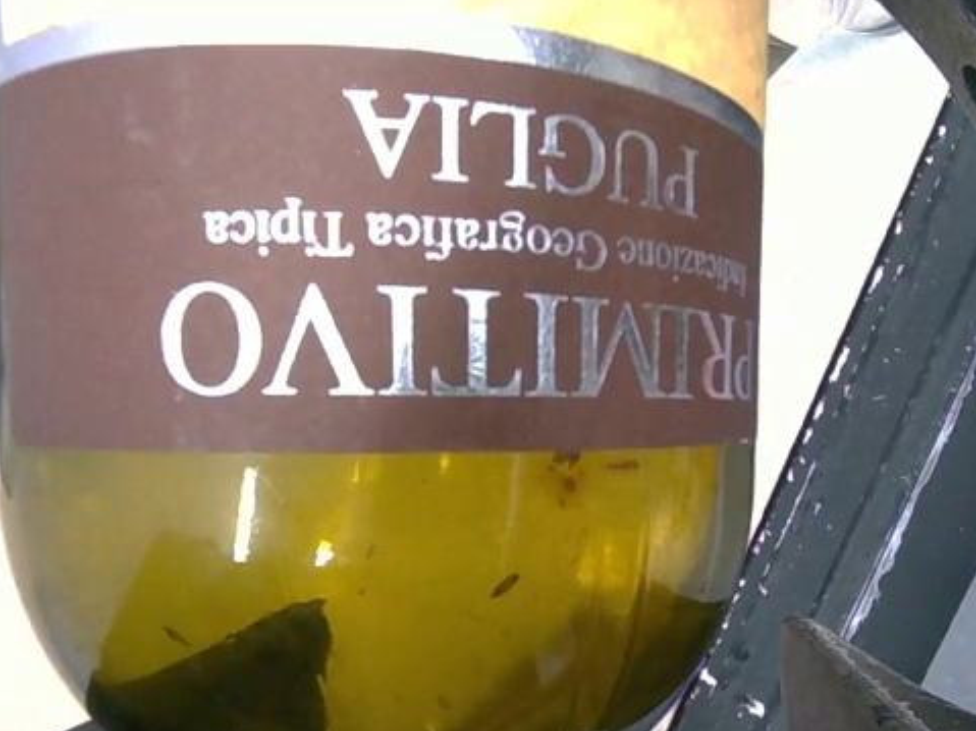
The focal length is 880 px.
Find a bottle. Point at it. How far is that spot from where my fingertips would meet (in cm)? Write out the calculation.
Where the fingertips would meet: at (551, 630), depth ~ 14.8 cm
Bottle: at (371, 212), depth ~ 6.4 cm
Ahead = object depth - fingertip depth = 6.4 - 14.8 = -8.4 cm
Right of the fingertips ~ -0.9 cm
Down from the fingertips ~ -4.4 cm
Distance = sqrt(ahead**2 + right**2 + down**2) = sqrt((-8.4)**2 + (-0.9)**2 + (-4.4)**2) = 9.5 cm
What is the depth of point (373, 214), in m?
0.064
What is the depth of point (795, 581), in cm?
43.9
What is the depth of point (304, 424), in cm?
6.5
